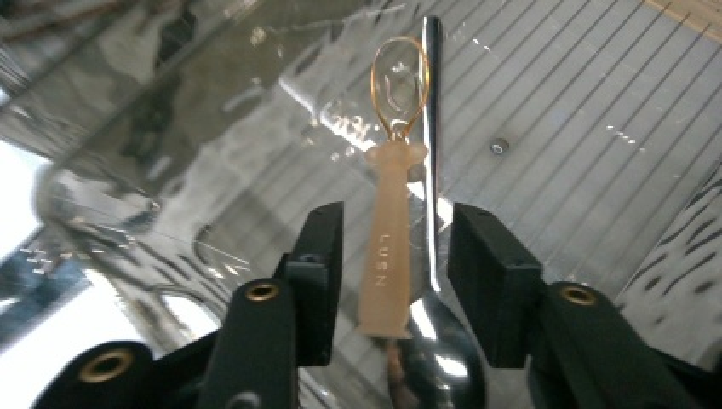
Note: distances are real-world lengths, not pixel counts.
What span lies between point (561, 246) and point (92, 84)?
242mm

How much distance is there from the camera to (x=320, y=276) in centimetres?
7.3

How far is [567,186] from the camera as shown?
16.1cm

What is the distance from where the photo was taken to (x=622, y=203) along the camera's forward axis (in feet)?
0.516

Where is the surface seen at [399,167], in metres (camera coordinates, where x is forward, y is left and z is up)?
(0.157, -0.017, 0.016)

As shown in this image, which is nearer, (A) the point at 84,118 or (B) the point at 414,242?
(B) the point at 414,242

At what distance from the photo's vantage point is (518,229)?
15.7 cm

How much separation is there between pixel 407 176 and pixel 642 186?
0.101 m

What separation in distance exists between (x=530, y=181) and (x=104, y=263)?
7.66 inches

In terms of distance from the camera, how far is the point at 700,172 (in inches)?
6.23

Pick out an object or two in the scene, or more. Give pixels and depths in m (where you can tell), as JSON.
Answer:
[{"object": "metal spoon", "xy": [433, 171], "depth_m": 0.167}, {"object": "peach handle", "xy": [387, 256]}]

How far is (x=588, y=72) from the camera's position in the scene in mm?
176

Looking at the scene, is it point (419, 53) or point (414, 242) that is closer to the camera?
point (414, 242)

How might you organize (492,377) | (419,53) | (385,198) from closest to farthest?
1. (492,377)
2. (385,198)
3. (419,53)

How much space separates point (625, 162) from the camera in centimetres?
16.2

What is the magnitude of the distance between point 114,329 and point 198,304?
0.038 metres

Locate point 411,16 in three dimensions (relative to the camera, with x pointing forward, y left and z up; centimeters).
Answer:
(18.7, -2.6, 9.6)

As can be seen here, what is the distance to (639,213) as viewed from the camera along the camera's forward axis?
0.510 ft
